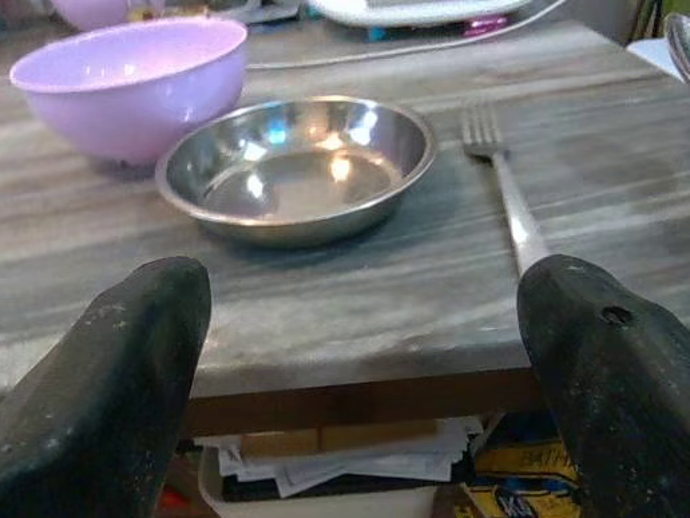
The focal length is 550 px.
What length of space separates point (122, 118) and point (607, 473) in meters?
0.273

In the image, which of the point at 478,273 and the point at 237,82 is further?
the point at 237,82

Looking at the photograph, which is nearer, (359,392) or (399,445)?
(359,392)

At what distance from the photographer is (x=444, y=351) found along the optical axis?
7.63 inches

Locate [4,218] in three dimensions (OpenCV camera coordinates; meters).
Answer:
(-0.187, -0.022, 0.290)

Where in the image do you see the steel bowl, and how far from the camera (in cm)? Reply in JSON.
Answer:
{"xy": [294, 166], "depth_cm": 29.5}

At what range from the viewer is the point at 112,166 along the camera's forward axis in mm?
328

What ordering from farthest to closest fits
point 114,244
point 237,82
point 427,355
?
point 237,82, point 114,244, point 427,355

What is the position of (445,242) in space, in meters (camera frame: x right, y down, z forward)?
(0.044, -0.007, 0.239)

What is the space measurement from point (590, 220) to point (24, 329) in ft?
0.809

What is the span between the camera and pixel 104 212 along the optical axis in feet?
0.935

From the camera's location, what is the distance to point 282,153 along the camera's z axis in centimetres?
30.1

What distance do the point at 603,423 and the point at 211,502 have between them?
0.671 m

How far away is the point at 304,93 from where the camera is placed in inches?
16.15

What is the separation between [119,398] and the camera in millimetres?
63

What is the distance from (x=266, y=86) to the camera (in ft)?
1.410

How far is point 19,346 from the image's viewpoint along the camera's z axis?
20.7 centimetres

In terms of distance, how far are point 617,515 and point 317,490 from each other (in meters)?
0.623
